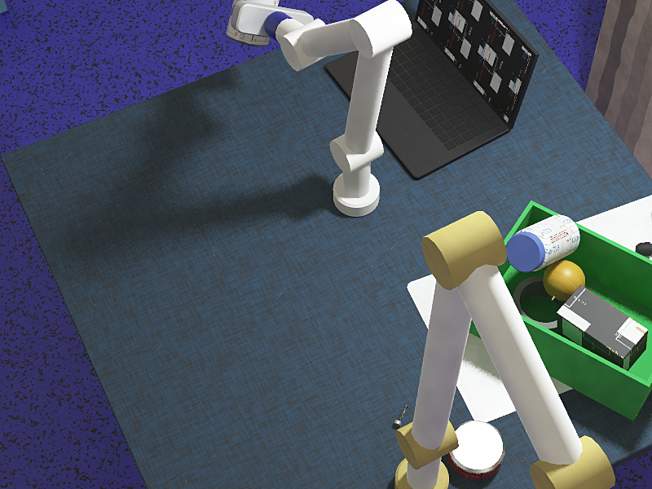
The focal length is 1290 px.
camera depth of the box at 601,328 (m) = 1.9
far object the can at 477,450 vs the laptop at 448,83 = laptop
range to the spot at pixel 514,383 (m) = 1.3
direct distance the jar at 543,244–the can at 477,450 (m) = 0.3
greater camera distance (the spot at pixel 464,264, the spot at pixel 579,277) = spot at pixel 579,277
sensor-to-jar at 543,244 distance (m) = 1.9
the spot at pixel 542,319 camera distance (m) = 2.1
shallower of the spot at pixel 325,16 and the spot at pixel 425,117 = spot at pixel 425,117
